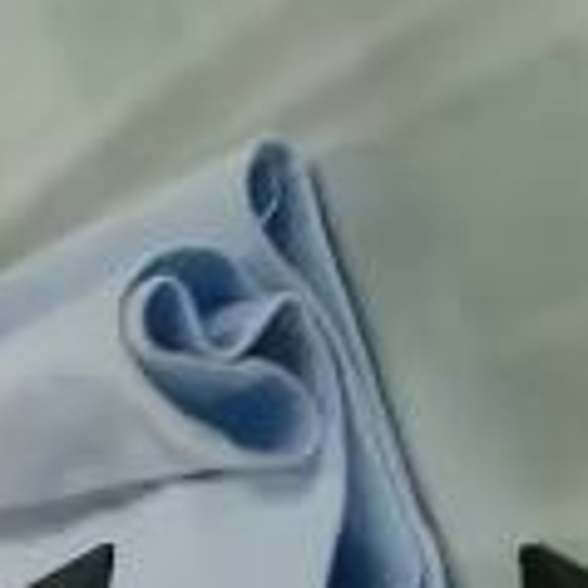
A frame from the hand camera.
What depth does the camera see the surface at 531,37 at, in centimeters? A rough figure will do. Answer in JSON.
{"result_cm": 19}
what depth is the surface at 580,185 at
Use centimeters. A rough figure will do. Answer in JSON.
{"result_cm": 19}
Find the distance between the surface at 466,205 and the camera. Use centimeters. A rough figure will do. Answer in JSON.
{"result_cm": 20}
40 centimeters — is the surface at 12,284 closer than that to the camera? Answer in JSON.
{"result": true}
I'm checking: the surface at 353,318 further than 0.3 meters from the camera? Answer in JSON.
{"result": false}
